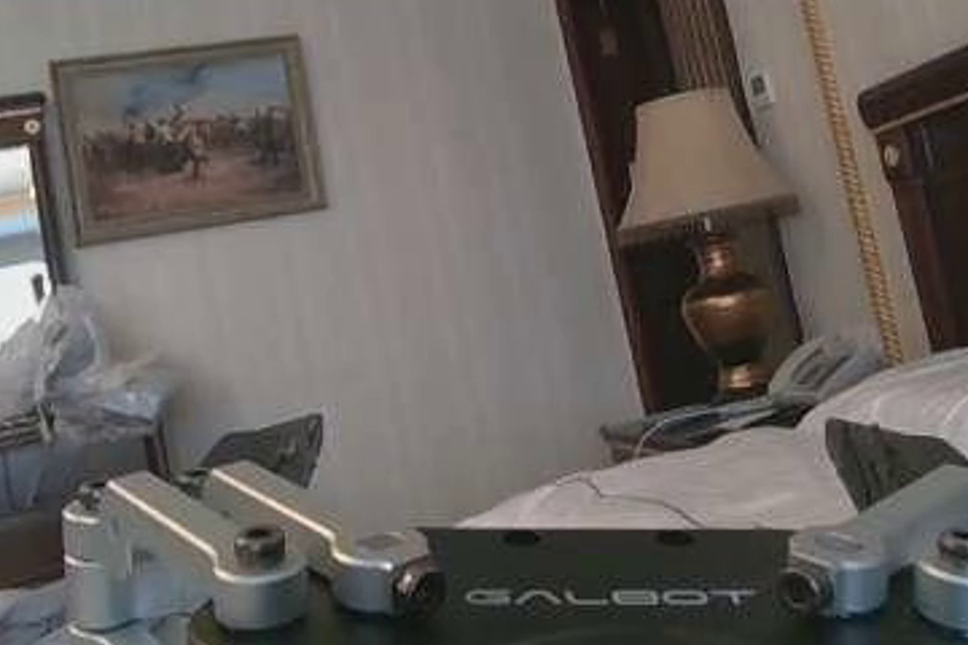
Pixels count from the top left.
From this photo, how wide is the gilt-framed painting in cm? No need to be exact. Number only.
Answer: 79
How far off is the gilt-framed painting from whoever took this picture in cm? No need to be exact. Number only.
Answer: 349
